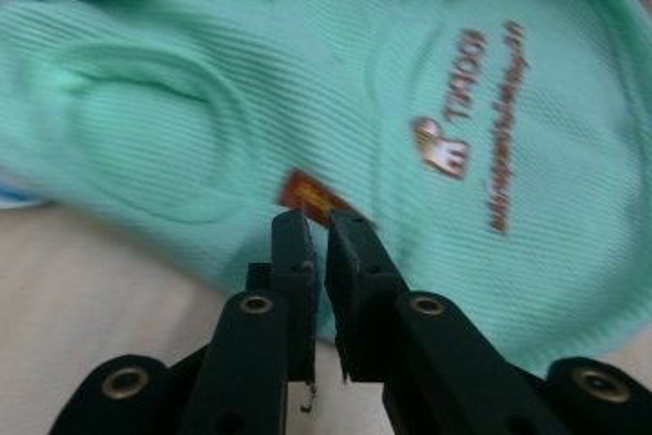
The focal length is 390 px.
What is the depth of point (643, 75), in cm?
15.4
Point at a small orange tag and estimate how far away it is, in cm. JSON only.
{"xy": [305, 194], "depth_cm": 11.2}
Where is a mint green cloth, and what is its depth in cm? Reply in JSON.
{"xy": [468, 111], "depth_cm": 13.7}
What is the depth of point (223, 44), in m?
0.121
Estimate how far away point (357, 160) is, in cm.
11.7
